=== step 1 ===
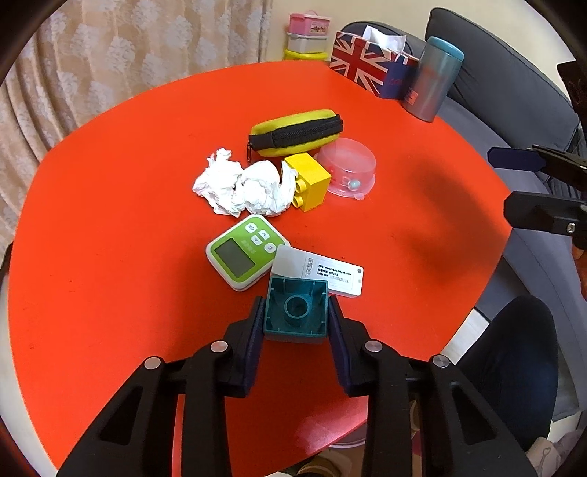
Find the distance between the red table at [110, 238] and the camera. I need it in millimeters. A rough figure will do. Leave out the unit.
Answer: 139
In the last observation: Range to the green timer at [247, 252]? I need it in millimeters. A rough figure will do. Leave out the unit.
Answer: 142
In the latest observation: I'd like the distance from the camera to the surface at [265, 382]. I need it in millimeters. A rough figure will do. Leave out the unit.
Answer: 112
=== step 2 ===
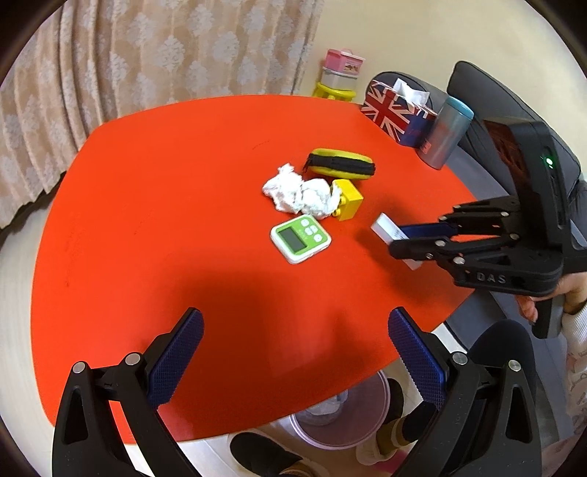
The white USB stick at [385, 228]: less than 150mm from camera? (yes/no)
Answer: No.
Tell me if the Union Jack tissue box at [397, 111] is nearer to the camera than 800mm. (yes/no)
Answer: Yes.
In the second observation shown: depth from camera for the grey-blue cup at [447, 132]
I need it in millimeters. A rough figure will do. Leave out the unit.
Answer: 324
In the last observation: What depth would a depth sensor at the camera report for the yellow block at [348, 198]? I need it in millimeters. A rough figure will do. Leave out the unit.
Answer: 214
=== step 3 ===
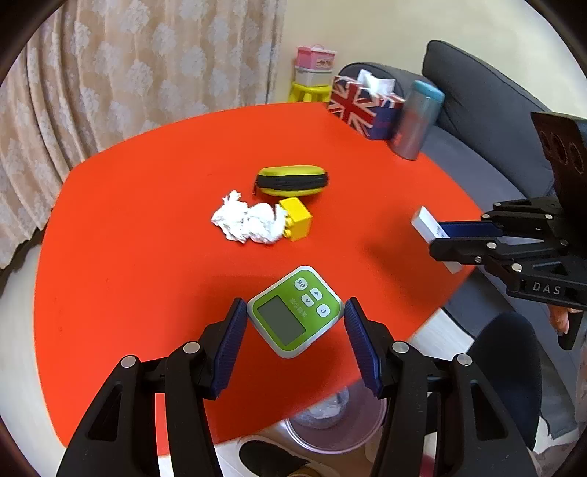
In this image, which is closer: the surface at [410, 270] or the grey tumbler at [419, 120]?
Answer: surface at [410, 270]
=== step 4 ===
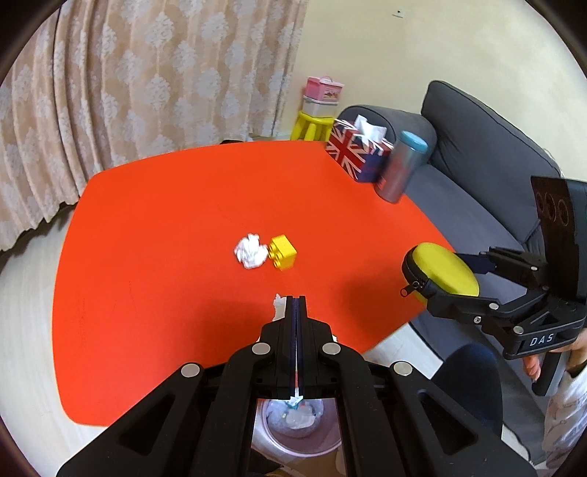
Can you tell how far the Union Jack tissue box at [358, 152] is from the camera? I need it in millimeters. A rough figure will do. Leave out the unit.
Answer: 467
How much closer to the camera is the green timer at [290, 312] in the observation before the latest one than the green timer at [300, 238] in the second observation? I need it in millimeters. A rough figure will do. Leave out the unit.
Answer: 83
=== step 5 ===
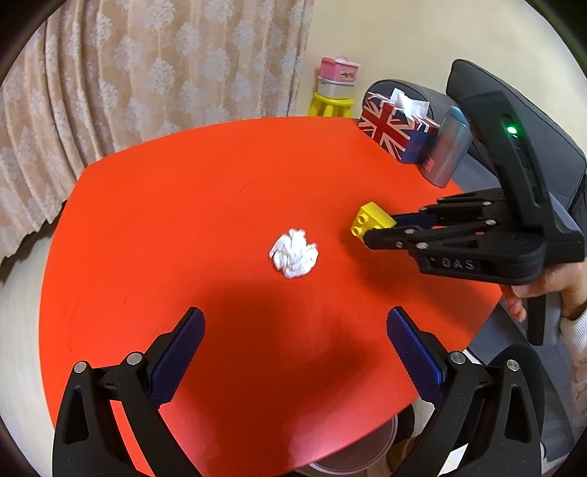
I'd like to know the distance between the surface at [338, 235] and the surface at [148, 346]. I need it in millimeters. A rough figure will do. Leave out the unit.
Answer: 225
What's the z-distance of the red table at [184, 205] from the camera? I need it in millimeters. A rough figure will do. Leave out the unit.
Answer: 250
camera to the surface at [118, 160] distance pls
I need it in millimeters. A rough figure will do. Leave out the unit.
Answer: 298
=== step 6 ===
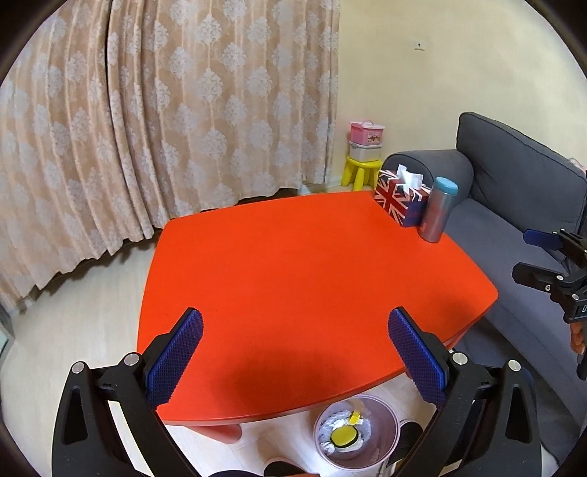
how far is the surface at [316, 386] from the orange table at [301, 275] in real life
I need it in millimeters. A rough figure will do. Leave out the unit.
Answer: 209
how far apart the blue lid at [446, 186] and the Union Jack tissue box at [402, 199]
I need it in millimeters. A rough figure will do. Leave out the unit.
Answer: 134
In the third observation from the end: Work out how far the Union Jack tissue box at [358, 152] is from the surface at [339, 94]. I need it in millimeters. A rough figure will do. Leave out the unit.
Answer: 1248
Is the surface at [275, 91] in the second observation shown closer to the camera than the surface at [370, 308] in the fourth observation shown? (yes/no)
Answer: No.
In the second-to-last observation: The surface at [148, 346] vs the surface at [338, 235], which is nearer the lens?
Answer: surface at [148, 346]
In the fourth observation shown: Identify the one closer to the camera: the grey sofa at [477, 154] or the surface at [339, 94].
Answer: grey sofa at [477, 154]
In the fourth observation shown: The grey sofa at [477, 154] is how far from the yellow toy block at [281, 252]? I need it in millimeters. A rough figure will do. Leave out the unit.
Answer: 1001
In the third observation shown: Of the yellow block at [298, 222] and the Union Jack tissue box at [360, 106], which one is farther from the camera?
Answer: Union Jack tissue box
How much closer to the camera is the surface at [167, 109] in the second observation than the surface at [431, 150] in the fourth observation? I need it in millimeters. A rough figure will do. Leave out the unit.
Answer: 515
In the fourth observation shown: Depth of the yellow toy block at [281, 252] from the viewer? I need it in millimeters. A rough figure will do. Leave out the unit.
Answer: 283
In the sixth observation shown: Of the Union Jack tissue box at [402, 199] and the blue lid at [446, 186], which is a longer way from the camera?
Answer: Union Jack tissue box
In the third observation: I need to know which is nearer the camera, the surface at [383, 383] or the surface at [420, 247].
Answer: surface at [383, 383]
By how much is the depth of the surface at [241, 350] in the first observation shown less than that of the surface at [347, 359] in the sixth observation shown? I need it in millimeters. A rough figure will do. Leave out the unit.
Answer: 212
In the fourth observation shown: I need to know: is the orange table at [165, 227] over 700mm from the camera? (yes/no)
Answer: No.
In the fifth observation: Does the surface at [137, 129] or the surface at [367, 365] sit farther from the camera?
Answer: surface at [137, 129]
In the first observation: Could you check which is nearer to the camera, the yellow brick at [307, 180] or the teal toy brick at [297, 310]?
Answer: teal toy brick
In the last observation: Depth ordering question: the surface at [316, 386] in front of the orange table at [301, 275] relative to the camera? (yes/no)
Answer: Yes.
